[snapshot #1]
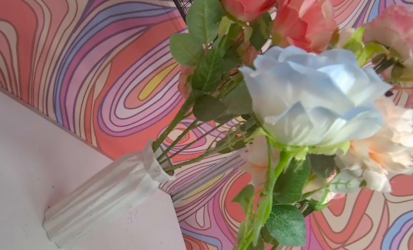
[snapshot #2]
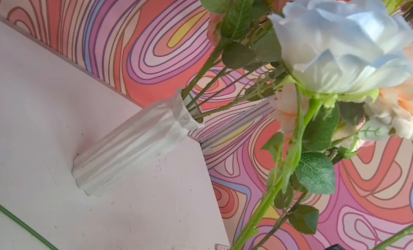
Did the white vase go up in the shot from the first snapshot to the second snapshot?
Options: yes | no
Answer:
yes
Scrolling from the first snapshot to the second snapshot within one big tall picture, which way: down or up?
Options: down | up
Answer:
down
